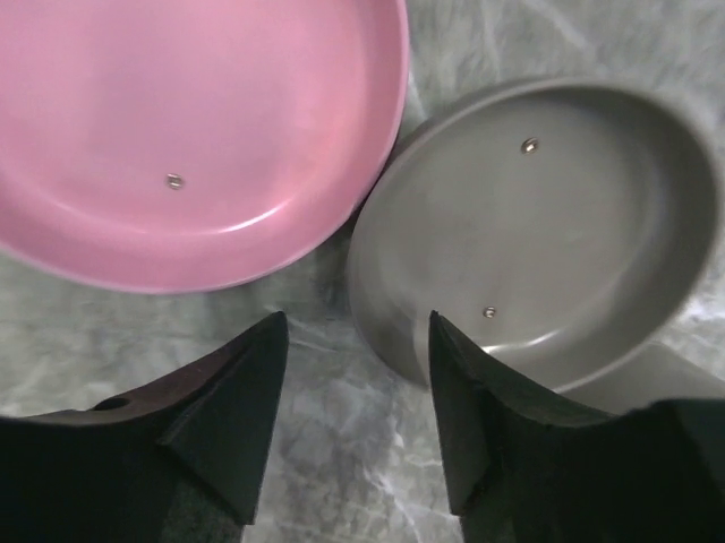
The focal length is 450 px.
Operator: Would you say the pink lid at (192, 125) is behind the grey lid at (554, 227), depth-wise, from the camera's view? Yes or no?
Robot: No
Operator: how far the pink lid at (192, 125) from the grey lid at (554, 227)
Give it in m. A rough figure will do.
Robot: Looks like 0.12 m.
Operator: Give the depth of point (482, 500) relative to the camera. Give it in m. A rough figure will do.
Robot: Roughly 0.07 m.
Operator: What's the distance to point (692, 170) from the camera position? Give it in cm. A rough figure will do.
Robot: Depth: 12 cm.
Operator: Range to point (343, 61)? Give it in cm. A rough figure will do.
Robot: About 12 cm from the camera.
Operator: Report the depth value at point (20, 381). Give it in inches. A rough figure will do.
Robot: Point (20, 381) sits about 6 in away.
